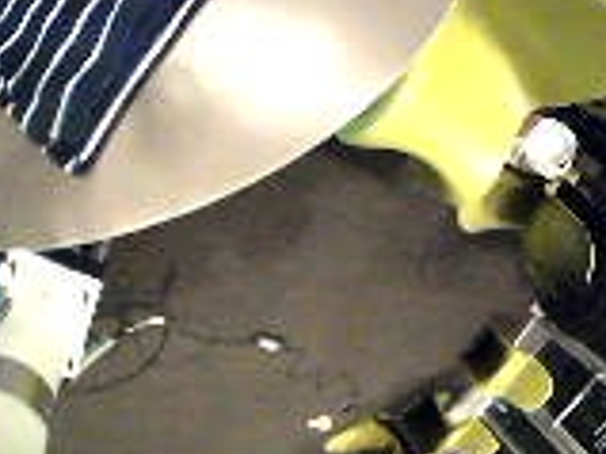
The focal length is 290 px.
Need depth of the floor at pixel (272, 318) from the camera. (Unit: metres) Round it. Answer: Approx. 1.32 meters
Which is further off, the point at (444, 185) or the table at pixel (310, 47)? Answer: The point at (444, 185)
Give me the depth of the point at (531, 66). (Unit: metres) Round it. Answer: Approx. 0.62 meters
How far off is the point at (173, 291) from whoever took this picture in metres? Round it. Answer: Approx. 1.10 meters
The point at (565, 227) is how far from the camera in metres? Round it. Answer: Approx. 0.83 meters
